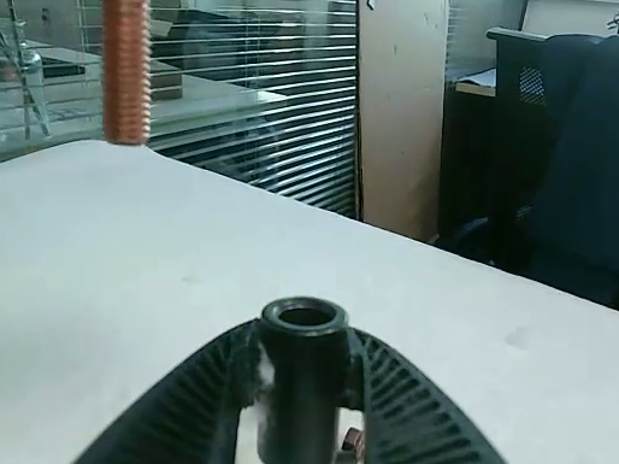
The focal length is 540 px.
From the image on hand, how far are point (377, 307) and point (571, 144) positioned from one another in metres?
0.229

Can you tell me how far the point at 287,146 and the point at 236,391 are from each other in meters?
0.959

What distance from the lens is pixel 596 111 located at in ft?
1.473

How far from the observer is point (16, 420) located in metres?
0.281

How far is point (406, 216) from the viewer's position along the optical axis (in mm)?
1302

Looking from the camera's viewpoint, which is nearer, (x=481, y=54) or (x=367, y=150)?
(x=367, y=150)

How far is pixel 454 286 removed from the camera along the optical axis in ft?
1.405

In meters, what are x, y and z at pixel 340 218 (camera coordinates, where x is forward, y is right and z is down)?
(0.539, 0.031, -0.013)

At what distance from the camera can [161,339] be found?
0.347m

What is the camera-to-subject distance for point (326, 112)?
1.107 metres

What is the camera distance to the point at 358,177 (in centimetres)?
110.8

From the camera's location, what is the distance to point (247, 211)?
0.540 meters

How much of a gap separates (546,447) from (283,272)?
22.4cm

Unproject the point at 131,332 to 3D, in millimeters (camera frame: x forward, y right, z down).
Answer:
(352, -114, 64)

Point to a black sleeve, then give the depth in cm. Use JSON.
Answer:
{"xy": [304, 380], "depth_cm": 10.6}

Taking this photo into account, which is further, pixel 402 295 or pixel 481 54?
pixel 481 54

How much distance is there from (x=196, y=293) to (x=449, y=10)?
3.665 ft

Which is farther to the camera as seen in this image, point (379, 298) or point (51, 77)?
point (51, 77)
